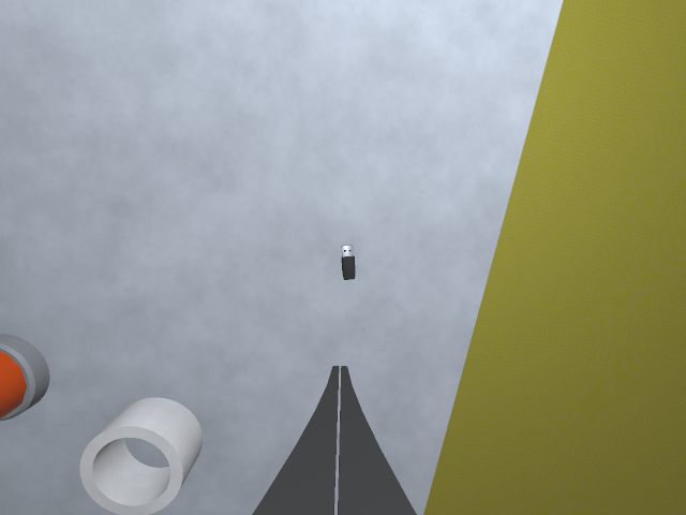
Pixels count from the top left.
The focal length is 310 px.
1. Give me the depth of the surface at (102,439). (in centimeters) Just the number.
30.4
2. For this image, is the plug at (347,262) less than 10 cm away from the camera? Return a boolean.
False
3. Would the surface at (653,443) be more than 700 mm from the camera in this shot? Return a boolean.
True
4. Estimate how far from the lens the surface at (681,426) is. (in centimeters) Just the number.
130.1
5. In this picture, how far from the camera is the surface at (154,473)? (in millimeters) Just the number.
354
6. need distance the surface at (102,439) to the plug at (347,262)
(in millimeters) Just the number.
297
